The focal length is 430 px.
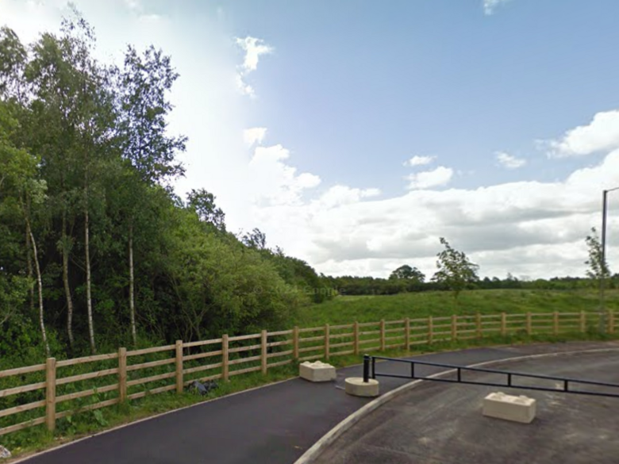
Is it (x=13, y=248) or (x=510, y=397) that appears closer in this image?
(x=510, y=397)

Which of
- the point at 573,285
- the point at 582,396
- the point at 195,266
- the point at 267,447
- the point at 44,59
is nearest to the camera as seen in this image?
the point at 267,447

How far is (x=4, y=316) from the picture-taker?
12319 mm

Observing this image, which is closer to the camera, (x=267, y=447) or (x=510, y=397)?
(x=267, y=447)

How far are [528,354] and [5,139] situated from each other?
19039 mm

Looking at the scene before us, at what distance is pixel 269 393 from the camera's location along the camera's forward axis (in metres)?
11.4

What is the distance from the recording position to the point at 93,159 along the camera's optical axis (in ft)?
45.5

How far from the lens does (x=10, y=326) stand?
1318 cm

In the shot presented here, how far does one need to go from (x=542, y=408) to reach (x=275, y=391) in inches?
256

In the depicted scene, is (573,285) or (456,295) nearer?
(456,295)

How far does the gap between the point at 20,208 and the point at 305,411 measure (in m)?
9.27

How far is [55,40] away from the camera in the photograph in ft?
45.5

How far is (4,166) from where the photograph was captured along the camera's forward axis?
10.2m

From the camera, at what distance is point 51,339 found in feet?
45.1

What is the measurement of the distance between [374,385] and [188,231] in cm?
1062

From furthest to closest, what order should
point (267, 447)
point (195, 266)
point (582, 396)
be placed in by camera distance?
point (195, 266), point (582, 396), point (267, 447)

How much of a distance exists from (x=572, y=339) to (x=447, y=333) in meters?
7.18

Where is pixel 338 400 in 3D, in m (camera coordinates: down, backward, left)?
(4.14, -10.60, -0.71)

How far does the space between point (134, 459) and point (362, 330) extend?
2088cm

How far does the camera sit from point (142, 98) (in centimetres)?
1474

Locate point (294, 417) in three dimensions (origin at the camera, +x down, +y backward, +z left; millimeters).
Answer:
(3958, -9247, 308)

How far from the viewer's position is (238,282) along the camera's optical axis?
15.7 metres

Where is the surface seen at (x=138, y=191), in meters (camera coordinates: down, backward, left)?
(-1.34, -14.44, 5.66)
